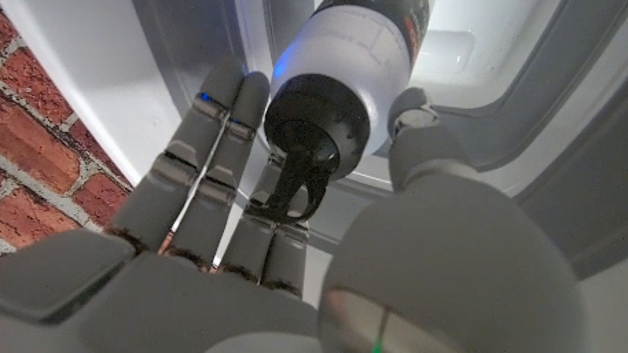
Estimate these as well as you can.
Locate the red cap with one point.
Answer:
red cap not visible
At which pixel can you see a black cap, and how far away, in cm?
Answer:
x=320, y=122, 10.8 cm
